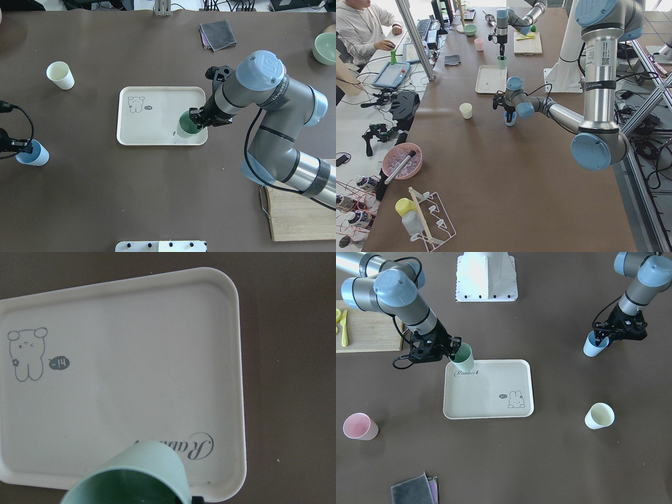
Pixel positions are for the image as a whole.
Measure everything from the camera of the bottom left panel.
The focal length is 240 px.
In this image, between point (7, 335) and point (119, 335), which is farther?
point (7, 335)

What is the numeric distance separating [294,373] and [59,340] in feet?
0.83

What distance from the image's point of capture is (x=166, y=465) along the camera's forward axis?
0.645 ft

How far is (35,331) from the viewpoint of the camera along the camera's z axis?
0.955ft

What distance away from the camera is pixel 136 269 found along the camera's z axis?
0.26 meters

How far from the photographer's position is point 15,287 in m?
0.30

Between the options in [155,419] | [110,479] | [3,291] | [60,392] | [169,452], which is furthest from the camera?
[3,291]

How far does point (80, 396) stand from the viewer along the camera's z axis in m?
0.28

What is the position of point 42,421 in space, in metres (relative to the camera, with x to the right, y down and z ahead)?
(-0.151, 0.053, 0.290)

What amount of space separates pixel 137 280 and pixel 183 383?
4.59 inches

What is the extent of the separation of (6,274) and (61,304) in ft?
0.31

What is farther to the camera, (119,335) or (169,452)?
(119,335)

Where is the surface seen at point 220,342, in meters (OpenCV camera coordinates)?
(0.051, -0.033, 0.235)

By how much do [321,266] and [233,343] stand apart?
0.329ft

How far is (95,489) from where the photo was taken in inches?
7.02

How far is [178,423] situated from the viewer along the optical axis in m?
0.25

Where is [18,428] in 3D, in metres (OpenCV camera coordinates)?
(-0.186, 0.063, 0.299)

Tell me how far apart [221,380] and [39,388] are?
0.21 metres

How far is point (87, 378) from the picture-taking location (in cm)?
27.4

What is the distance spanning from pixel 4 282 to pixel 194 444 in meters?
0.30

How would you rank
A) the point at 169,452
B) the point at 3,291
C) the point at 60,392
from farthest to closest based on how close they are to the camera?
the point at 3,291 → the point at 60,392 → the point at 169,452

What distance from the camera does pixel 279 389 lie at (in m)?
0.22

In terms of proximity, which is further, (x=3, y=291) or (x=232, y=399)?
(x=3, y=291)
